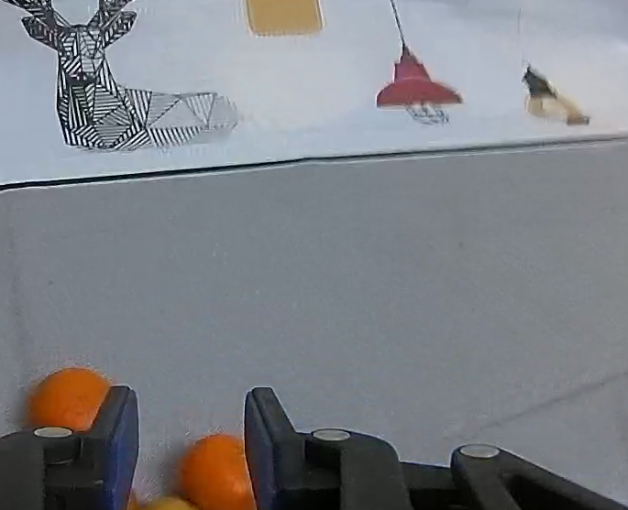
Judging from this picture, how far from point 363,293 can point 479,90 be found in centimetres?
26.9

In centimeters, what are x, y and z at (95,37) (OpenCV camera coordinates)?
(-15.3, -15.6, 45.3)

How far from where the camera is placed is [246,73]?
1.620 ft

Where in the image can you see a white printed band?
(216,13)

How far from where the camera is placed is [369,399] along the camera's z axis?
0.336 metres

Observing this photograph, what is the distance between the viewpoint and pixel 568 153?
53.9 cm

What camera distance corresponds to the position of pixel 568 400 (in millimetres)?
362

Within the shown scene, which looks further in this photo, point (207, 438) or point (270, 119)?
point (270, 119)

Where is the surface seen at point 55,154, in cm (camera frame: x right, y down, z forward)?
(-16.2, -6.4, 40.6)

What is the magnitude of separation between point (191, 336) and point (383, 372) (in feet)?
0.330

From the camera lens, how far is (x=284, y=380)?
33.2 cm

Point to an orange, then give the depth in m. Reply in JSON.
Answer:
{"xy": [218, 477], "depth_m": 0.260}

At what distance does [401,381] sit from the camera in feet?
1.144

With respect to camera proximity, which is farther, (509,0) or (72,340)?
(509,0)

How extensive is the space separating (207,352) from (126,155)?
0.156 m

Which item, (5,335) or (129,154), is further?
(129,154)

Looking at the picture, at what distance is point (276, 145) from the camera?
0.462 metres

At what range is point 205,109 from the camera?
1.536ft

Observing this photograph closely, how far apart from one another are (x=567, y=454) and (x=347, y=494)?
29.1cm
